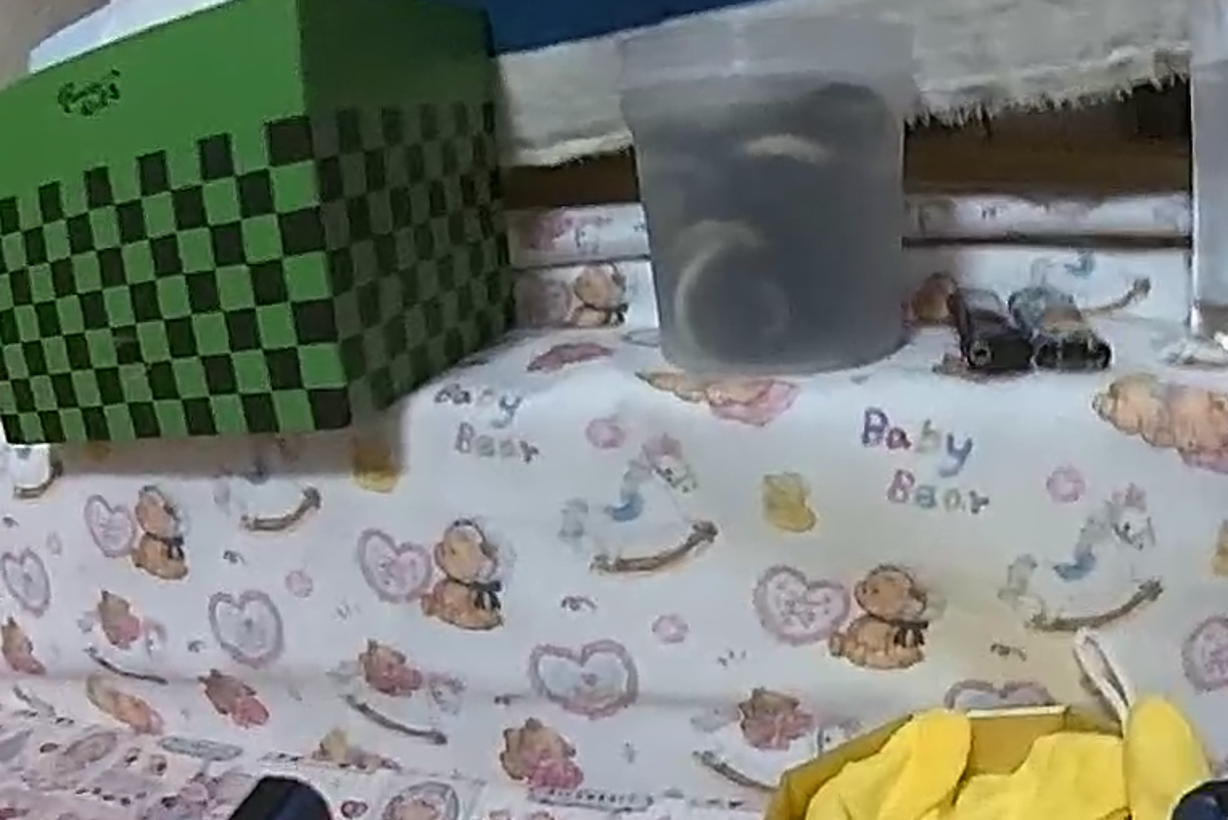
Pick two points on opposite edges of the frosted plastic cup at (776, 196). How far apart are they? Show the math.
Physical size ≈ 7.9 cm
Endpoints: (641, 196), (903, 196)
Size in the image = 903 - 641 = 262 px
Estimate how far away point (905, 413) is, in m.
0.268
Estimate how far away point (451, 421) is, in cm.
29.2
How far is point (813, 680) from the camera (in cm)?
30.4
